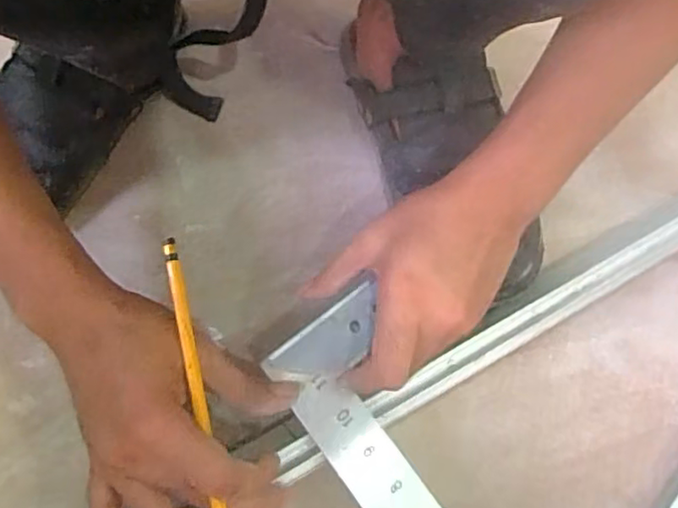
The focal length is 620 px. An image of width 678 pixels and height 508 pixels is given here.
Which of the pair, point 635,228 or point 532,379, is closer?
point 532,379

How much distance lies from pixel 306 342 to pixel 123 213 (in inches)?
7.50

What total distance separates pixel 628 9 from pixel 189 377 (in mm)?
307

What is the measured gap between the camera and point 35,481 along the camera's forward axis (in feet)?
1.27

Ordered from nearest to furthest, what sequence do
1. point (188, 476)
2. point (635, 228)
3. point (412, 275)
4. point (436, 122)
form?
point (188, 476) < point (412, 275) < point (436, 122) < point (635, 228)

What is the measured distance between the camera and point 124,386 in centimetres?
31.6

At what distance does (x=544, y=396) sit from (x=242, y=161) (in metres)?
0.29

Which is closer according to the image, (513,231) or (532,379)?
(513,231)

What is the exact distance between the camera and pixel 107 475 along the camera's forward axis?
0.33 meters

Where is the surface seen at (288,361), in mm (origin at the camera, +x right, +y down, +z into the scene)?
(-32, 65, 380)

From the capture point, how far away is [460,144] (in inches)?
18.43

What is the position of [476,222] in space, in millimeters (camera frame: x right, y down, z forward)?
(78, -19, 363)

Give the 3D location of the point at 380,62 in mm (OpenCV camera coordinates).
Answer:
(30, -144, 455)

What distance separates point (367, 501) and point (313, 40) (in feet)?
1.28

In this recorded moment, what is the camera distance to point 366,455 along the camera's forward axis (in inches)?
14.92

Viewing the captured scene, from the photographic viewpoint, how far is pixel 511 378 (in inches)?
17.99

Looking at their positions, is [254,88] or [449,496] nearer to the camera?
[449,496]

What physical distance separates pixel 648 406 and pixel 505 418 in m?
0.10

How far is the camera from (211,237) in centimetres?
46.9

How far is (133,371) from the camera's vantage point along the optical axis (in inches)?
12.60

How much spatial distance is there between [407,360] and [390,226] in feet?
0.27

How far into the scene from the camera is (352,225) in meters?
0.49

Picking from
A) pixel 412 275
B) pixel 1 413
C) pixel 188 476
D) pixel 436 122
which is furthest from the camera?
pixel 436 122
